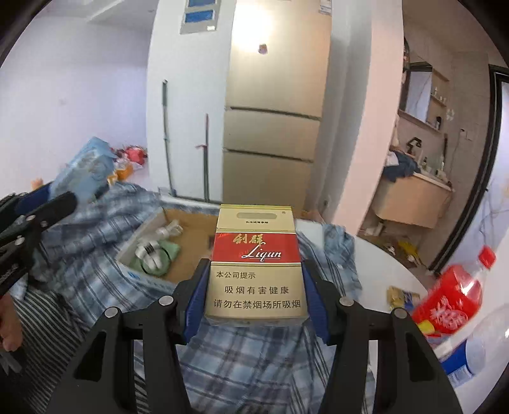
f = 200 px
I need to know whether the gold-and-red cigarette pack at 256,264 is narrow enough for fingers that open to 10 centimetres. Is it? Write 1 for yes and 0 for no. 1
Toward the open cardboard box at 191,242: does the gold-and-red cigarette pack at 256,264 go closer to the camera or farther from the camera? Farther
